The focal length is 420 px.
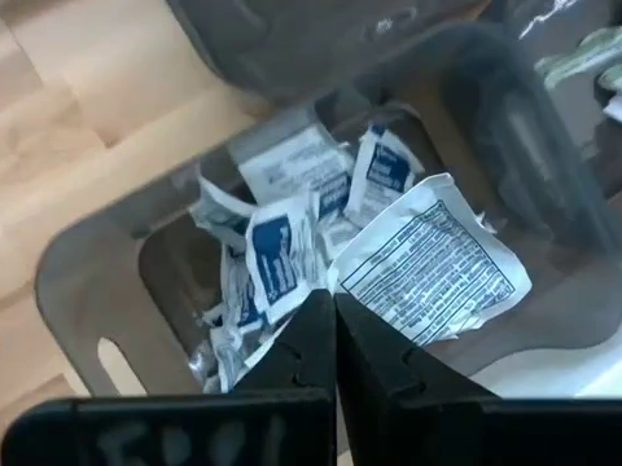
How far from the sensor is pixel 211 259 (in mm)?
224

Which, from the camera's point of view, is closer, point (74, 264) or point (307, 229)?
point (74, 264)

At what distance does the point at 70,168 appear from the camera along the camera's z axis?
215mm

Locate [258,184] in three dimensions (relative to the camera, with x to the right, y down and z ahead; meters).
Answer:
(-0.023, -0.021, 0.184)

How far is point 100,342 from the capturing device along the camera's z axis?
0.530 ft

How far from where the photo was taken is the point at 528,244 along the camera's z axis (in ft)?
0.760

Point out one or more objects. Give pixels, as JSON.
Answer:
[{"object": "white printed packet", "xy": [432, 264]}]

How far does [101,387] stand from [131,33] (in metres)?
0.173

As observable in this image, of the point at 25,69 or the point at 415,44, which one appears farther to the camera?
the point at 25,69

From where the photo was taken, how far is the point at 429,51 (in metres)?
0.158

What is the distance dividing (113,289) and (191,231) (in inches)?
2.36

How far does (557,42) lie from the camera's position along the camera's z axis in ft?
0.782

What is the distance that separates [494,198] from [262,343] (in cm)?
15.0

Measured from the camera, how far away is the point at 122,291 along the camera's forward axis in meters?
0.174

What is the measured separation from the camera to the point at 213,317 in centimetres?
21.7

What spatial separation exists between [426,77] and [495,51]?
0.075 meters

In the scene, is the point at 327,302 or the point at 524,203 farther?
the point at 524,203

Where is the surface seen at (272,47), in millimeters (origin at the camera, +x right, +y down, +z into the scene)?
(-21, -99, 223)
